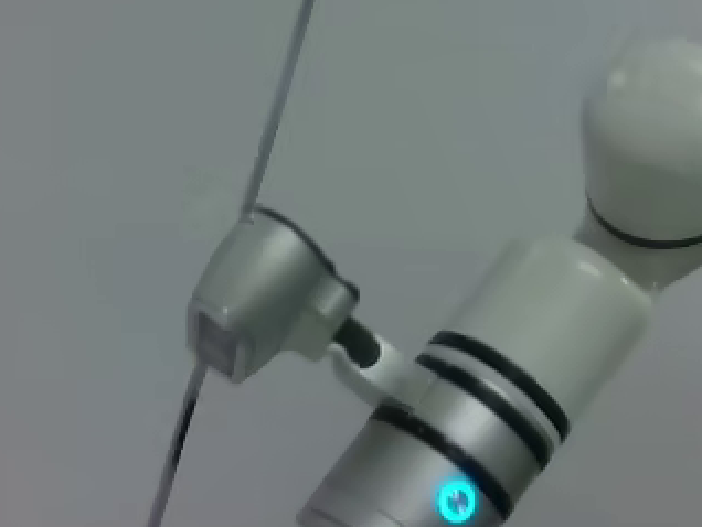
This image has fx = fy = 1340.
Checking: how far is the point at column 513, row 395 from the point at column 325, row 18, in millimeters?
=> 395 millimeters
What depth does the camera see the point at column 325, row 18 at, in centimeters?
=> 86.3 centimeters
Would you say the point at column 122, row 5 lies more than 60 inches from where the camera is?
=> Nope
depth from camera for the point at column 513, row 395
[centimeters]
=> 53.8 centimeters
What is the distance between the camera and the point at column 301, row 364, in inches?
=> 33.2 inches
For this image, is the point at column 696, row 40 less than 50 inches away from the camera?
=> Yep
